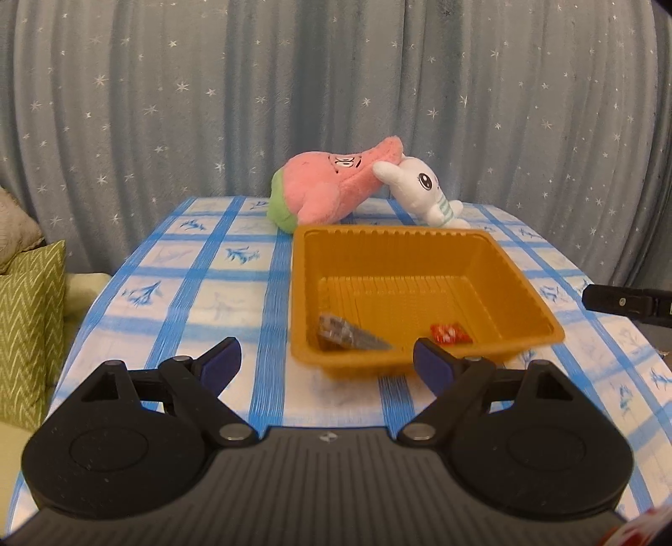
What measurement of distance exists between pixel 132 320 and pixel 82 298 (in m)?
0.53

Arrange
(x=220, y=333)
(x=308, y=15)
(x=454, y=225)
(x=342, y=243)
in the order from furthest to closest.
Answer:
(x=308, y=15) → (x=454, y=225) → (x=342, y=243) → (x=220, y=333)

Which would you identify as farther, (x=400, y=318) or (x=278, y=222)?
(x=278, y=222)

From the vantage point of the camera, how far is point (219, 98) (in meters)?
0.59

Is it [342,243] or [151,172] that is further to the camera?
[151,172]

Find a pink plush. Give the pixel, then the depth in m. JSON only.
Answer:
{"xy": [332, 191], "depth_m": 0.457}

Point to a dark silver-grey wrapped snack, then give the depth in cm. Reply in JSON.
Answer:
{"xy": [347, 334], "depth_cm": 27.4}

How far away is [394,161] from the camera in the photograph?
476mm

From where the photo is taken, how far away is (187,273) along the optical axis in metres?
0.41

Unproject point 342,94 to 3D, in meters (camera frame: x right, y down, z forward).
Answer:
(0.034, -0.388, 0.633)

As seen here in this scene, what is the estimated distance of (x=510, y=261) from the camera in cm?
34.7

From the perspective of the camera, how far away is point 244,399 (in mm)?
251

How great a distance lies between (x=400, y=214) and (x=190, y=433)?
1.992 feet

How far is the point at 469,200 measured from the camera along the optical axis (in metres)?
0.79

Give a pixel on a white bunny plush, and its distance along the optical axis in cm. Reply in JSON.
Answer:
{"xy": [424, 189], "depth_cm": 45.5}

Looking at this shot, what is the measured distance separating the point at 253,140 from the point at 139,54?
1.214ft

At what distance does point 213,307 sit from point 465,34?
72.1cm

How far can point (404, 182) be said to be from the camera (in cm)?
45.2

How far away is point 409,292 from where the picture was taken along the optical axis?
15.47 inches

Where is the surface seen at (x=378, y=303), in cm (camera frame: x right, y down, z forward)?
(6.0, 4.4, 37.3)

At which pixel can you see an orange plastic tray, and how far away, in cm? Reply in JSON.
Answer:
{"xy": [529, 290], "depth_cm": 30.1}

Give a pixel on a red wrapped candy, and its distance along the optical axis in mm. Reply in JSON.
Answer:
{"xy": [448, 333], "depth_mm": 311}
